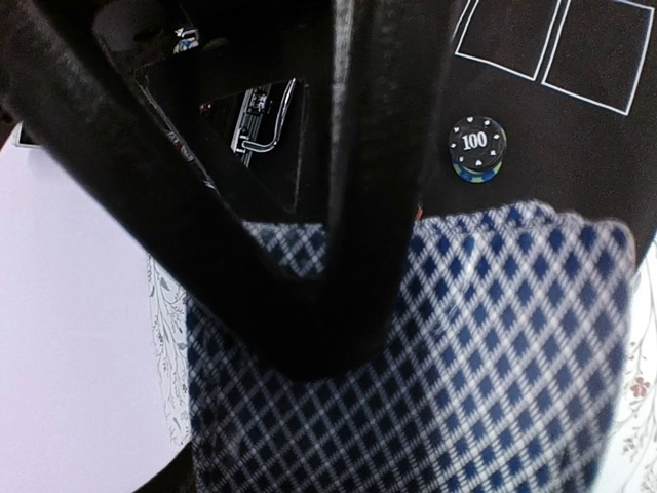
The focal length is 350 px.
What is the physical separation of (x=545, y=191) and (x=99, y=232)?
56.4cm

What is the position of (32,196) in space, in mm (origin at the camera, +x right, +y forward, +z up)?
(-417, 374, 64)

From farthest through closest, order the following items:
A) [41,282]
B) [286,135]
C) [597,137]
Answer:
[41,282] > [286,135] > [597,137]

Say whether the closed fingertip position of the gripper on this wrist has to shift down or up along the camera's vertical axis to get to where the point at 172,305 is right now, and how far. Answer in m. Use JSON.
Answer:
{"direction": "down", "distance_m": 0.043}

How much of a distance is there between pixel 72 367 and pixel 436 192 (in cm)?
53.8

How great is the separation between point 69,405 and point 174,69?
21.36 inches

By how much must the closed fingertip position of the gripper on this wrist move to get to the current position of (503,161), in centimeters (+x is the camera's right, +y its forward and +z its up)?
(13.2, 13.9, 11.1)

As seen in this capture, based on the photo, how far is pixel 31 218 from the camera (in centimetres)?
37.3

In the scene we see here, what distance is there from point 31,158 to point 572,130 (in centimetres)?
62.4

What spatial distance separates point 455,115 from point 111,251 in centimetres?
50.8

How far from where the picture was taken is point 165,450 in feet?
1.69

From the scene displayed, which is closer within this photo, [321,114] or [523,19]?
[321,114]

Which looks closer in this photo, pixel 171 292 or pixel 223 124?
pixel 223 124

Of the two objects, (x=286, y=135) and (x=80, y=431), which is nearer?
(x=286, y=135)

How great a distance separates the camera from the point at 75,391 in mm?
403

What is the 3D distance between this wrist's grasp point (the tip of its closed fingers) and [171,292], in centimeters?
45.3

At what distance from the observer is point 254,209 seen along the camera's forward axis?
0.10m

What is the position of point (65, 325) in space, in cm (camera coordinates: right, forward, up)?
(-38.3, 40.7, -12.2)

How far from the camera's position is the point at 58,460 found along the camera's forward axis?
1.155 feet

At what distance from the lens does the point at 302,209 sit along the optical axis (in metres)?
0.10

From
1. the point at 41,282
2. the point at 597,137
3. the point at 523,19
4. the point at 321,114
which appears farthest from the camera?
the point at 41,282

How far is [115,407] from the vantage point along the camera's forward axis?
0.45 m

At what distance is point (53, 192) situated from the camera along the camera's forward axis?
1.320 ft

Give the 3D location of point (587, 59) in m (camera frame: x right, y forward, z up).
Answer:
(0.193, 0.182, 0.134)

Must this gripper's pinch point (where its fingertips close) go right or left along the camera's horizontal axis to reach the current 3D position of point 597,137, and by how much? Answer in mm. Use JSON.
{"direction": "right", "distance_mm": 189}

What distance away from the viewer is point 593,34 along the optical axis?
0.576 feet
